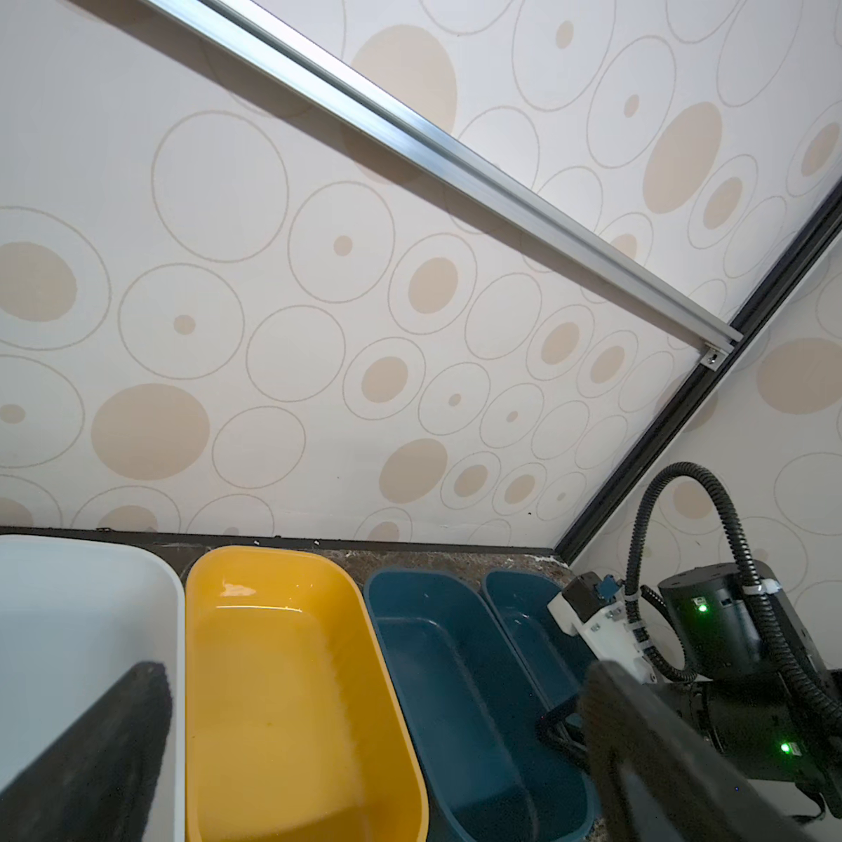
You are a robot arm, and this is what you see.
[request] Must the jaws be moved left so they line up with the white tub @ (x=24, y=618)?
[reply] yes
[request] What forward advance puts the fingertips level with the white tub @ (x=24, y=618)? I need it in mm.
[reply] around 195 mm
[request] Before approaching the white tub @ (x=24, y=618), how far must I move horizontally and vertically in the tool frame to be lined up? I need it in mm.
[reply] left by 266 mm, down by 200 mm
